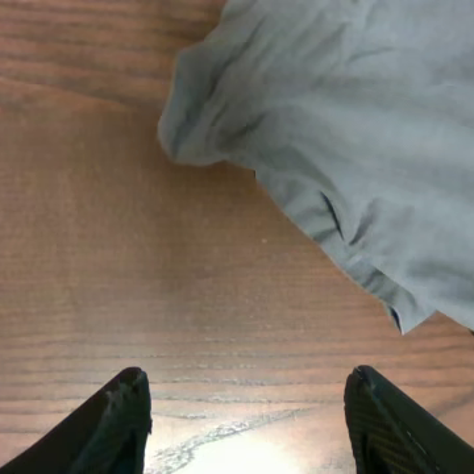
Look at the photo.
how to center the jaws on the grey cloth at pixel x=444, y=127? left or right, up or down, how much Answer: 124 mm to the right, 16 mm up
Tell me whether the jaws would still fall short of the grey cloth once pushed 110 mm along their axis. Answer: yes
